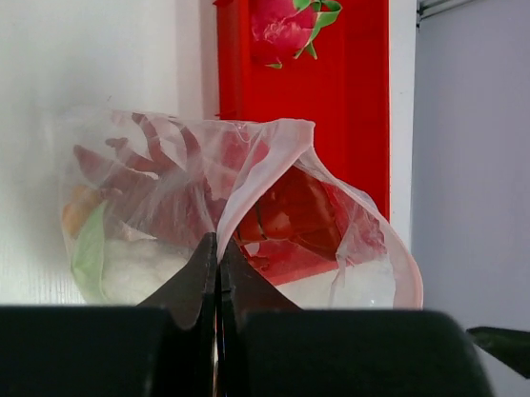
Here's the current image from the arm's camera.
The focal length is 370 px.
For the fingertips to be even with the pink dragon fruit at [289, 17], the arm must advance 0.365 metres.
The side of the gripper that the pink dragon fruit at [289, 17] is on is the right.
